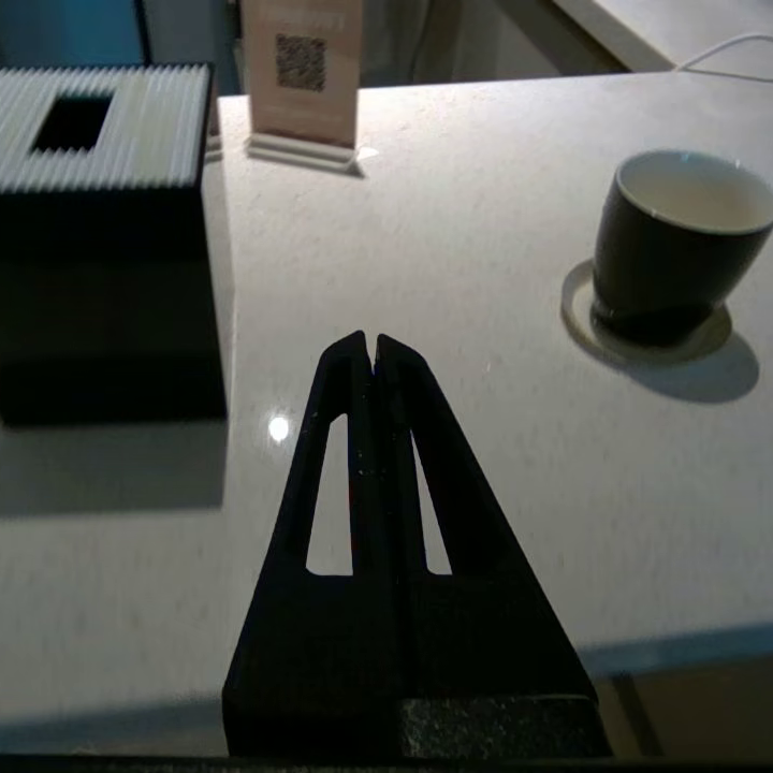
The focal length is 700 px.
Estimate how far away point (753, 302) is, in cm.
48.0
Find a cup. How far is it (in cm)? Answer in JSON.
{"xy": [681, 258], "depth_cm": 38.7}
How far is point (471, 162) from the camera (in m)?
0.615
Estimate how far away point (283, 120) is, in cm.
61.5
